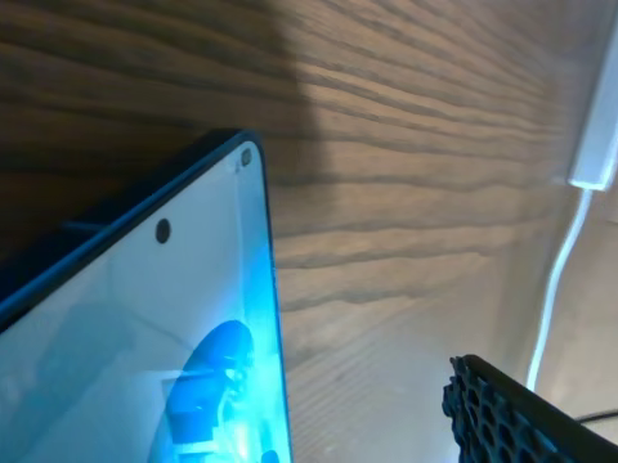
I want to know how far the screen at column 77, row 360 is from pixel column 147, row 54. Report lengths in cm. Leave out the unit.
5.5
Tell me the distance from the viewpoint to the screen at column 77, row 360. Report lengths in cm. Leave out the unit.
6.8
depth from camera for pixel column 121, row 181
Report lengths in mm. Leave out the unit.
78
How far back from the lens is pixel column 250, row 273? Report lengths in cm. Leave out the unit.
10.3
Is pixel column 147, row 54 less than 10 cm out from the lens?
yes
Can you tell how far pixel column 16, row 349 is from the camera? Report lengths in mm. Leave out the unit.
59
